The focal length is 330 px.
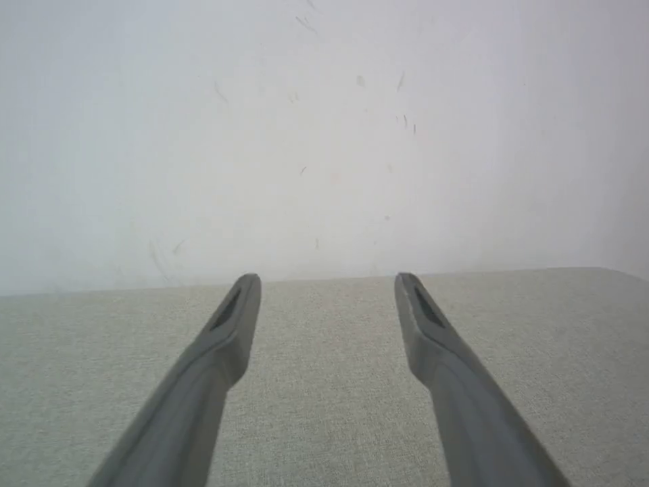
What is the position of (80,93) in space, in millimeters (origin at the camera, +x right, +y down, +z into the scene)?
(-306, -188, 410)

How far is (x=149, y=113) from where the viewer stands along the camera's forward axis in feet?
1.429

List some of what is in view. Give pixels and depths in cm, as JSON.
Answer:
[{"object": "white wall", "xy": [342, 135], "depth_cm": 49.6}]

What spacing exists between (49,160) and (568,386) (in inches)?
25.04

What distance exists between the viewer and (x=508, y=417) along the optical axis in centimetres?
5.6

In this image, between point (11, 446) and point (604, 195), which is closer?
point (11, 446)

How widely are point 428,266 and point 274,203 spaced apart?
0.319 metres

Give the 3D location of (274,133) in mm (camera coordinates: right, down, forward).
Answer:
(-72, -158, 477)

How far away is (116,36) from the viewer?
0.390 meters

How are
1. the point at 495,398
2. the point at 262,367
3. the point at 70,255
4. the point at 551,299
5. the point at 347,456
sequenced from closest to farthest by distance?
the point at 495,398 < the point at 347,456 < the point at 262,367 < the point at 551,299 < the point at 70,255

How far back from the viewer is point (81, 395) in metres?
0.261

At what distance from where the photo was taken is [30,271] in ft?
1.650

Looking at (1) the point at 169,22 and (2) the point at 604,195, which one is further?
(2) the point at 604,195

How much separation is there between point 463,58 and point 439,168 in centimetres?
16.8

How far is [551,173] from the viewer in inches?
23.23

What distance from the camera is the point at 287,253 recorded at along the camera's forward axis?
570mm

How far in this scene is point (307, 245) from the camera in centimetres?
56.9

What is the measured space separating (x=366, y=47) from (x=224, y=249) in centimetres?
37.0
